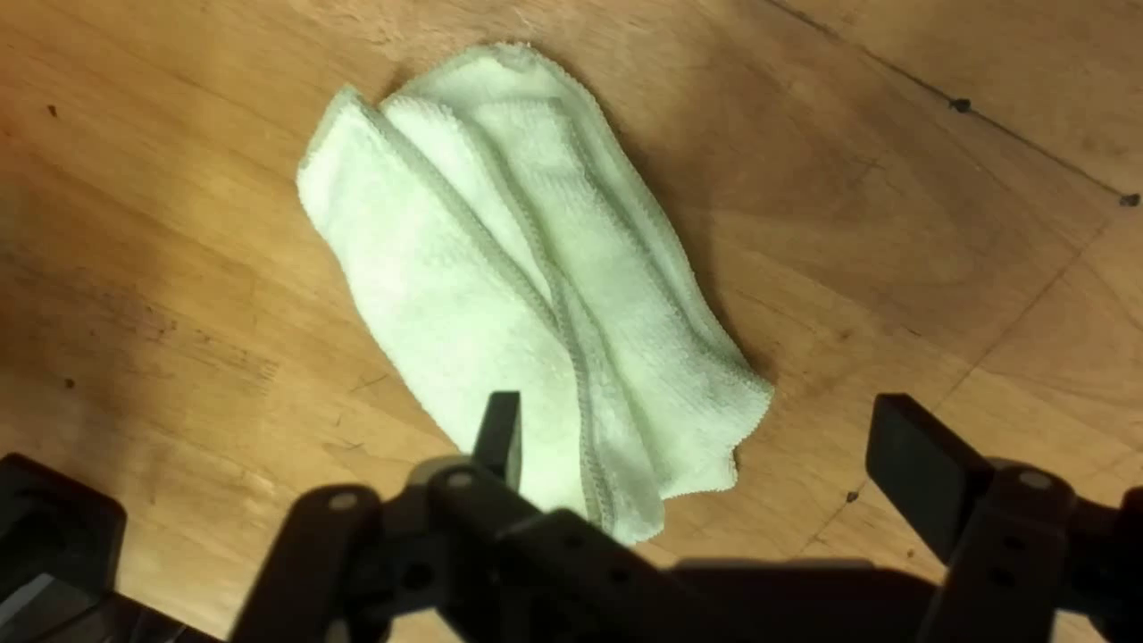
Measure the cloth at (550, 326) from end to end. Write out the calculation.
True size ≈ 18.1 cm
Opposite edges: (403, 87), (663, 509)
Size in the image = sqrt((663 - 403)^2 + (509 - 87)^2) = 496 px
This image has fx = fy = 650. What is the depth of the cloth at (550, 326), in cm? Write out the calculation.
Distance = focal length * true size / size in the image = 650 * 18.1 / 496 = 23.7 cm
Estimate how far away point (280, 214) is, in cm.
28.1
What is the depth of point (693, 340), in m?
0.241
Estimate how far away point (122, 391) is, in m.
0.339
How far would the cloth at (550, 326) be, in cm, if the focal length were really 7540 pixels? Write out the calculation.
Distance = focal length * true size / size in the image = 7540 * 18.1 / 496 = 275.1 cm
